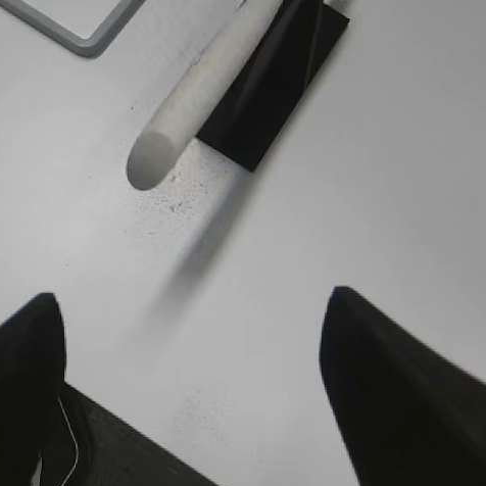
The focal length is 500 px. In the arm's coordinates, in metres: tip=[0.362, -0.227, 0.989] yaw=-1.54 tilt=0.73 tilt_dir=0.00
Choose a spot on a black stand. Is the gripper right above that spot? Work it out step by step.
Black stand: pixel (277, 77)
Going straight down, the gripper lands at: (183, 362)
Gap right in the picture: about 0.070 m
Gap up in the picture: about 0.204 m
Picture right, in the arm's axes = (cos(yaw), sin(yaw)) = (cos(-1.54), sin(-1.54)) = (0.031, -1.000)
Picture up, in the arm's axes = (-sin(yaw), cos(yaw)) = (1.000, 0.031)
Move = gap right * picture right + gap up * picture up = 0.070 * (0.031, -1.000) + 0.204 * (1.000, 0.031) = (0.206, -0.064) m
Target = tip + move = (0.362, -0.227) + (0.206, -0.064) = (0.568, -0.291) m
Distance to move = sqrt(0.206^2 + (-0.064)^2) = 0.216 m
Lined up (within 0.02 m)? 0.216 >= 0.02, so no
